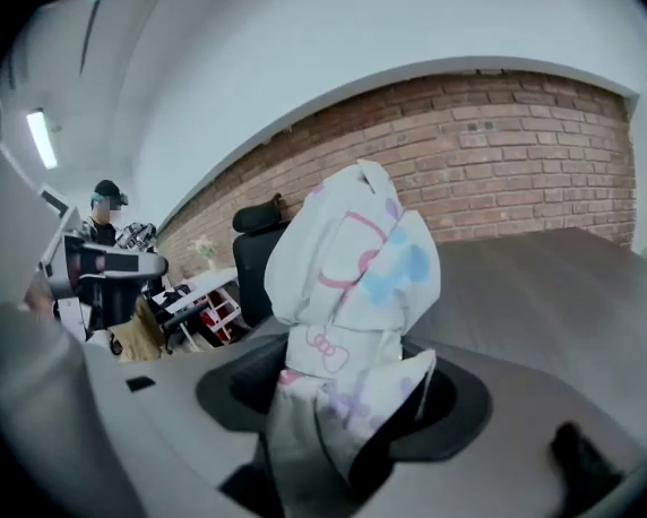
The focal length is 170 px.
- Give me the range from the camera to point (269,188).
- roughly 91.8 centimeters
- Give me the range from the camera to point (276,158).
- roughly 83.0 centimeters
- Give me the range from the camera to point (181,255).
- roughly 194.5 centimeters
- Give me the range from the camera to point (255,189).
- roughly 97.1 centimeters
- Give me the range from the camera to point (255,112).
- roughly 64.0 centimeters
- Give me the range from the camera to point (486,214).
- roughly 48.9 centimeters
